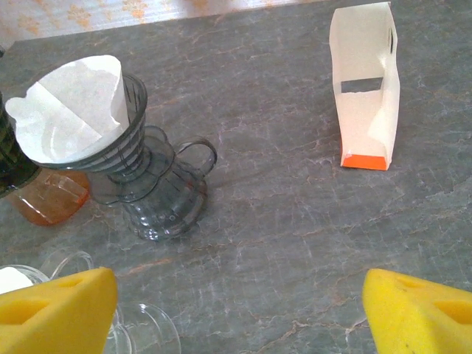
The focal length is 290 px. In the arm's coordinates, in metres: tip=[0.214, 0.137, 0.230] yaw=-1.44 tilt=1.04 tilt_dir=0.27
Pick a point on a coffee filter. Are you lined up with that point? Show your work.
Coffee filter: pixel (71, 110)
Where the gripper would land if lowered straight down: (293, 332)
Offset right in the picture: about -0.135 m
Offset up in the picture: about 0.136 m
Picture right, in the arm's axes = (cos(yaw), sin(yaw)) = (cos(-1.44), sin(-1.44)) = (0.130, -0.991)
Picture up, in the arm's axes = (-sin(yaw), cos(yaw)) = (0.991, 0.130)
Move = offset right * picture right + offset up * picture up = -0.135 * (0.130, -0.991) + 0.136 * (0.991, 0.130) = (0.117, 0.151) m
New position = tip + move = (0.214, 0.137) + (0.117, 0.151) = (0.331, 0.288) m
Distance to move = sqrt(0.117^2 + 0.151^2) = 0.191 m
Lined up (within 0.02 m)? 0.191 >= 0.02, so no
